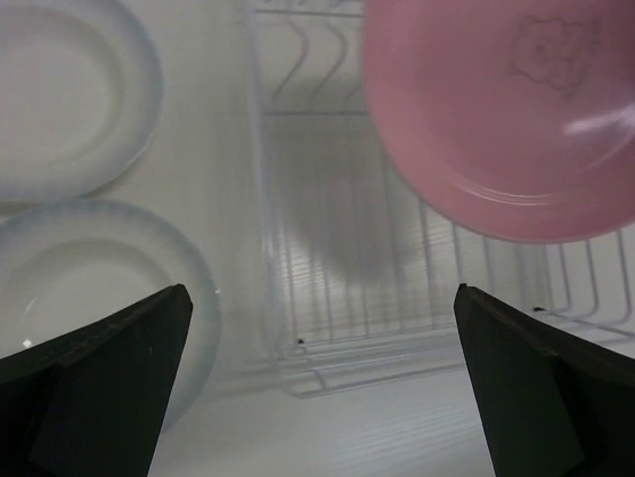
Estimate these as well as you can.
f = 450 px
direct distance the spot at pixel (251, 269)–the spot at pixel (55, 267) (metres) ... 0.14
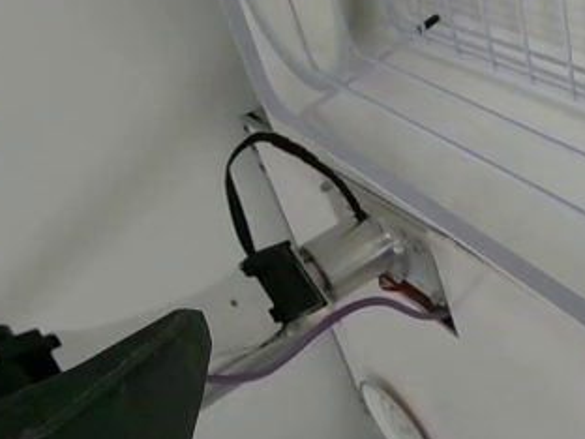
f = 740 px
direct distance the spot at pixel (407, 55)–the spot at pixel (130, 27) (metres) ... 0.51
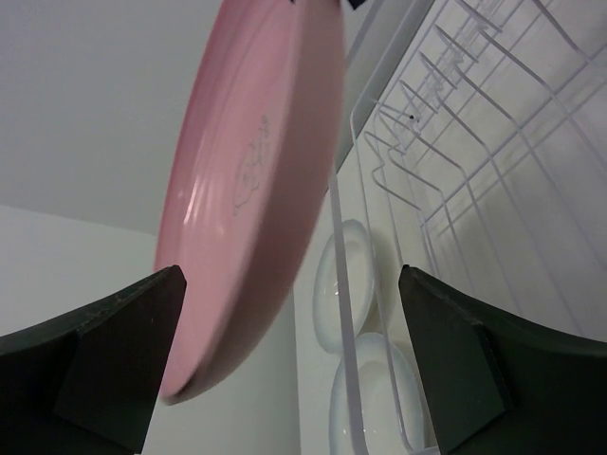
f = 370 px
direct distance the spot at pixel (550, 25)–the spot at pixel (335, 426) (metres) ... 0.46
